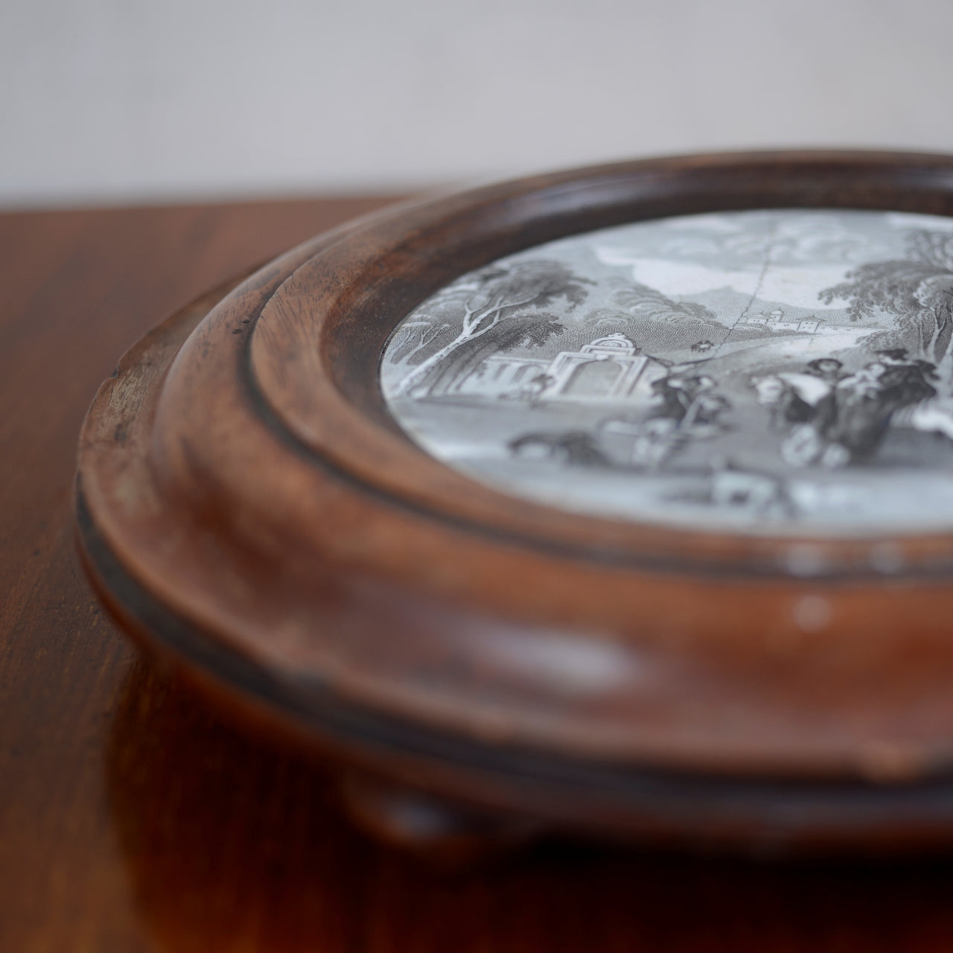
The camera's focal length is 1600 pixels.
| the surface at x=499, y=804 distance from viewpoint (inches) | 8 |
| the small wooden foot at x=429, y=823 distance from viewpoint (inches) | 9 |
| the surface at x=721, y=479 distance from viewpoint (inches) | 10 |
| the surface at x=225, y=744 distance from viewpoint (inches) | 11 |
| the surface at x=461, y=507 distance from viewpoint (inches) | 9 |
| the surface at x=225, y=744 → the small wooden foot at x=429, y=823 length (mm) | 57 |
